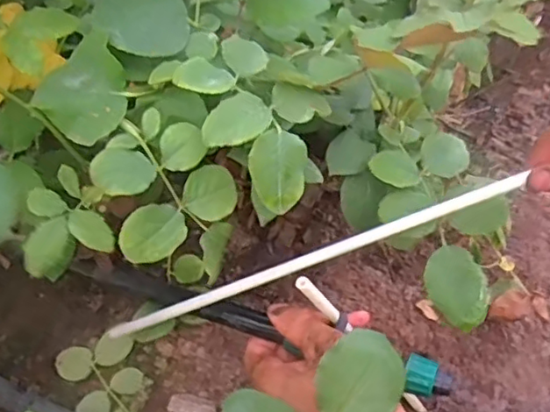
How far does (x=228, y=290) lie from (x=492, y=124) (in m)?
0.62

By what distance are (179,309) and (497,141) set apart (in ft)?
1.99

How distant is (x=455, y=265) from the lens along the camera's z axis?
1.377ft

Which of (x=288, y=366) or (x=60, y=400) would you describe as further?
(x=60, y=400)

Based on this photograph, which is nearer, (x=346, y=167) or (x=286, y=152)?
(x=286, y=152)

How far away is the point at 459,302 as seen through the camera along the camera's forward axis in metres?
0.41

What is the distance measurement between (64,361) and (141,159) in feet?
0.79

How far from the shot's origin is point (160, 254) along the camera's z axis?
1.030 ft

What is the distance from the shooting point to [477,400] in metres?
0.55

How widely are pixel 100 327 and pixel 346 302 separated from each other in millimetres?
208

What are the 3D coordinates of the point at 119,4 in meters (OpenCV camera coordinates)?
(-0.079, -0.103, 0.314)

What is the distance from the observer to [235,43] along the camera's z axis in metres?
0.32

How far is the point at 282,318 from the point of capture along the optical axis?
15.70 inches

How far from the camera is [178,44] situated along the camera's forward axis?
0.32 meters

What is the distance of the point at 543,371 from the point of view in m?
0.59

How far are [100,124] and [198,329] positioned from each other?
21.1 centimetres

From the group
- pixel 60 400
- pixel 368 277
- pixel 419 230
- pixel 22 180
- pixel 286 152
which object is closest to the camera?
pixel 286 152

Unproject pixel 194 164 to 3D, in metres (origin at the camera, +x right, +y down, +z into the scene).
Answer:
(-0.041, -0.021, 0.309)

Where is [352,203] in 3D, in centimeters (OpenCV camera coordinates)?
(5.6, -0.2, 43.9)

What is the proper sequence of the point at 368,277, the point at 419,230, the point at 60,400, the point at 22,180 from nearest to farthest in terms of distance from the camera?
the point at 22,180, the point at 419,230, the point at 60,400, the point at 368,277

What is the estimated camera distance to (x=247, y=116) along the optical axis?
0.30m

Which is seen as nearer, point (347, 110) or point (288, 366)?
point (288, 366)

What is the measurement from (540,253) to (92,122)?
0.57 m
